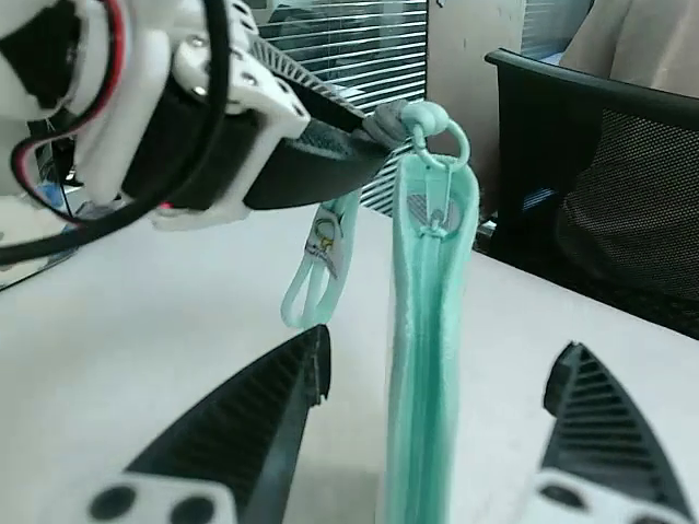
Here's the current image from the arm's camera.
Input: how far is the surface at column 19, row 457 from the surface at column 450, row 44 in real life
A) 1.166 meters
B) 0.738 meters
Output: A)
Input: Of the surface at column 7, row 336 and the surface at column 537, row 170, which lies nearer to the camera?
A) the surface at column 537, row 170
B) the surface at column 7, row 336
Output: B)
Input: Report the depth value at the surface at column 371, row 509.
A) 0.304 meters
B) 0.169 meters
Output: A)
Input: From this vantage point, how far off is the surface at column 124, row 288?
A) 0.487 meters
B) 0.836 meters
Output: A)
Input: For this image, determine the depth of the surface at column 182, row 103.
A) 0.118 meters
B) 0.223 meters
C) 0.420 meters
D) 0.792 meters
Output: A)
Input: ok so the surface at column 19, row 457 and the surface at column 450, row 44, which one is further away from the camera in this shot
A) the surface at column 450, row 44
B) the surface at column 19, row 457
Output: A)
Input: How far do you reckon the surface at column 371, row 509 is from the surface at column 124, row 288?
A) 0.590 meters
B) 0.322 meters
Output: B)
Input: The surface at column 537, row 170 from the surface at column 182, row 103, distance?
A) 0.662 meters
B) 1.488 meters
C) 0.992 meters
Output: A)
